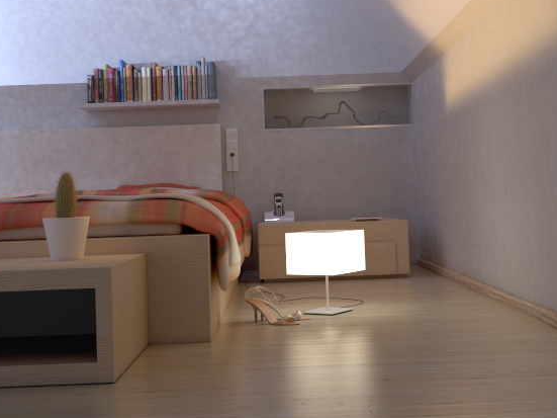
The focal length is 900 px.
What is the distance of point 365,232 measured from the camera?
514 cm

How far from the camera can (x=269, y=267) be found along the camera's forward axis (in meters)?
5.13

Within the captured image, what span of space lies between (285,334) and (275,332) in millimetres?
68

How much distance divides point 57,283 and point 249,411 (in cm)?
69

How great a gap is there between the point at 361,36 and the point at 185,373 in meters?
4.00

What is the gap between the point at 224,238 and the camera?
10.3 ft

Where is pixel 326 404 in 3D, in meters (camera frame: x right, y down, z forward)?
(0.11, 0.44, 2.07)

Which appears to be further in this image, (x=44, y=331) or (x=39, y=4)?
(x=39, y=4)

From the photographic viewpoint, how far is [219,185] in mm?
5969

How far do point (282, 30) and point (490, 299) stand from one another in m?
2.81

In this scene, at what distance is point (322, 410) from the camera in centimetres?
201

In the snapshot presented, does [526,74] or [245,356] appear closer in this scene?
[245,356]

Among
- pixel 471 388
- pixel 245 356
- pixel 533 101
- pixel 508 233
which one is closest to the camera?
pixel 471 388

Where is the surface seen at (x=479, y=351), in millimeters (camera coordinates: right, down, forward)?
(592, 418, 2659)

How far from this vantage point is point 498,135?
3767 mm

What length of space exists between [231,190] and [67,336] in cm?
322

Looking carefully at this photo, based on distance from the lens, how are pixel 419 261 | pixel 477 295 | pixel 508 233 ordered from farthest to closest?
pixel 419 261, pixel 477 295, pixel 508 233

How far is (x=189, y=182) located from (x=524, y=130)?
3.01 m

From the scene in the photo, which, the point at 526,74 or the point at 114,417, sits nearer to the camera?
the point at 114,417

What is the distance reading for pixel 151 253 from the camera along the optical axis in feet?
9.99

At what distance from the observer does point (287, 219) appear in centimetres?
579

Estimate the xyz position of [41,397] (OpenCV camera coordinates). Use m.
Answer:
(-0.59, 0.47, 2.27)

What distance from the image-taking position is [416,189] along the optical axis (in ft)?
19.8
